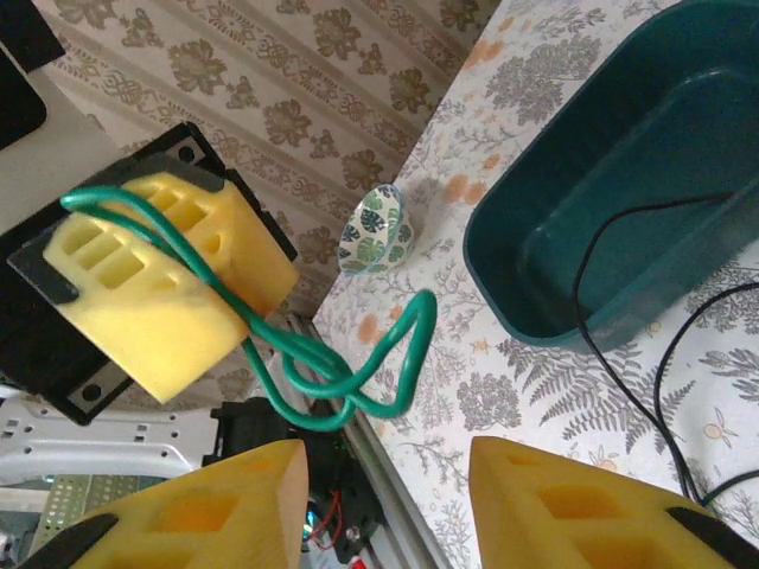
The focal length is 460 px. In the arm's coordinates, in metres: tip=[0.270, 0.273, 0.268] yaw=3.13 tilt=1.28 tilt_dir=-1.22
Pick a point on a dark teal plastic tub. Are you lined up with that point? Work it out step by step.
Dark teal plastic tub: at (593, 142)
Spot straight below the gripper: right of the picture
Gap right in the picture ~ 0.017 m, ignoring height (the point only appears left of the landing spot because of the viewpoint)
Gap up in the picture ~ 0.293 m
Picture right, in the arm's axes = (cos(yaw), sin(yaw)) = (cos(3.13), sin(3.13)) = (-1.000, 0.012)
Picture up, in the arm's axes = (-sin(yaw), cos(yaw)) = (-0.012, -1.000)
Move = gap right * picture right + gap up * picture up = 0.017 * (-1.000, 0.012) + 0.293 * (-0.012, -1.000) = (-0.021, -0.293) m
New position = tip + move = (0.270, 0.273) + (-0.021, -0.293) = (0.249, -0.020) m
Distance to move = sqrt((-0.021)**2 + (-0.293)**2) = 0.294 m
Lined up (within 0.02 m)? 0.294 >= 0.02, so no
